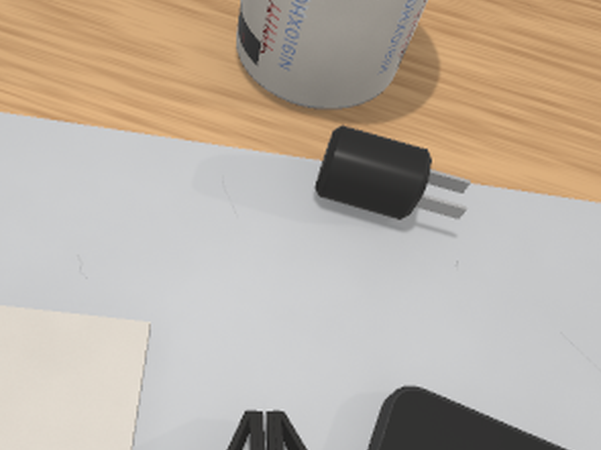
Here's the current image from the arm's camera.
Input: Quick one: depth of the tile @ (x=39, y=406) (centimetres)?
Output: 16.3 centimetres
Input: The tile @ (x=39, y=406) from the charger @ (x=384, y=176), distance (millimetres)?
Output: 142 millimetres
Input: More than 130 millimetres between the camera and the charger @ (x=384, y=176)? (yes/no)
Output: Yes
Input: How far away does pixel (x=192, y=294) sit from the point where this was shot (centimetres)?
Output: 20.0 centimetres
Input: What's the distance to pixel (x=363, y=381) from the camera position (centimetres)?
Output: 19.5 centimetres
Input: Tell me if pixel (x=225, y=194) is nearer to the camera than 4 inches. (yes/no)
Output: No
